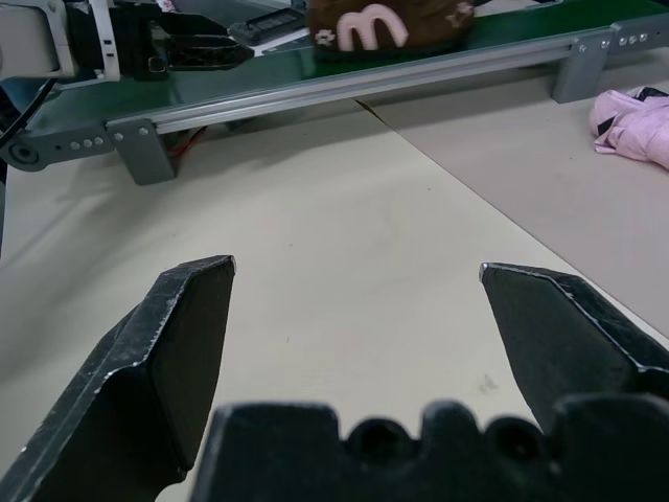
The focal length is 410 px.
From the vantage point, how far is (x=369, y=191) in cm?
36.3

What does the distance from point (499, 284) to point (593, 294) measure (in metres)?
0.025

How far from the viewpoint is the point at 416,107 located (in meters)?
0.460

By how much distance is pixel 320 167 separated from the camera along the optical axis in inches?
15.83

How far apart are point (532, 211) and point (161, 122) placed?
1.095 feet

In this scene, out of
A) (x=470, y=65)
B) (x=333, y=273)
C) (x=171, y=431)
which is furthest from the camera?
(x=470, y=65)

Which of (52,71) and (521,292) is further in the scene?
(52,71)

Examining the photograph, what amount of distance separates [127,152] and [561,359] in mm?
415

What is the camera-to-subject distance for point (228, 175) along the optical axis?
0.414 m

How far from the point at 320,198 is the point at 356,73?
5.26 inches

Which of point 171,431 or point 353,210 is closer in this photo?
point 171,431

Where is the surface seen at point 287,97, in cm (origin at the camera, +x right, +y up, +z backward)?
(-3.8, 14.5, -39.6)

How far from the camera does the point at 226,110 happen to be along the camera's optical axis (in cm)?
39.0

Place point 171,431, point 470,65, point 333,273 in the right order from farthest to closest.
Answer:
1. point 470,65
2. point 333,273
3. point 171,431

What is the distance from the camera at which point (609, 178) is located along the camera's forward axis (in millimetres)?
333

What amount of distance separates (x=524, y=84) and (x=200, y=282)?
497 mm

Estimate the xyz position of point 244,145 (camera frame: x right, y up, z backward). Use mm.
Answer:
(-92, 113, -453)

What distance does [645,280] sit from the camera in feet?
0.842

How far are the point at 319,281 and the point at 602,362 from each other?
233mm

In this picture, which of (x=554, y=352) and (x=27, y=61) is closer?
(x=554, y=352)

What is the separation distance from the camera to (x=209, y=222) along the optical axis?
14.25 inches

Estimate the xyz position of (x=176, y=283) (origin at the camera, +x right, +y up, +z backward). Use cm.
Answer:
(-2.7, -0.6, -7.5)

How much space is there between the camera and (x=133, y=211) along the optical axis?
0.390 m
